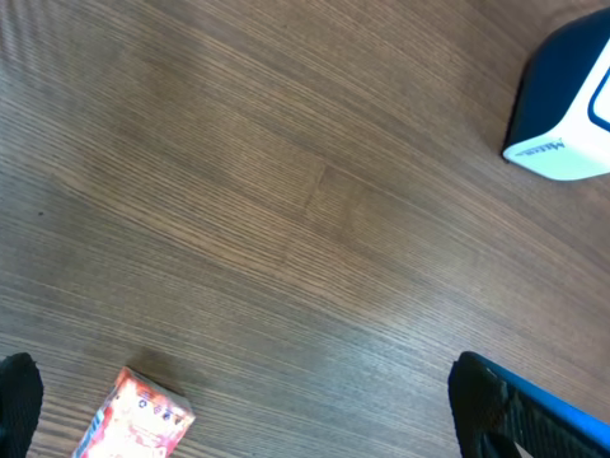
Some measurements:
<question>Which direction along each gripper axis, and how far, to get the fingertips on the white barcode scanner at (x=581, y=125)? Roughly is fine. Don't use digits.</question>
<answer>right twenty-five centimetres, then up one centimetre, then forward twenty-four centimetres</answer>
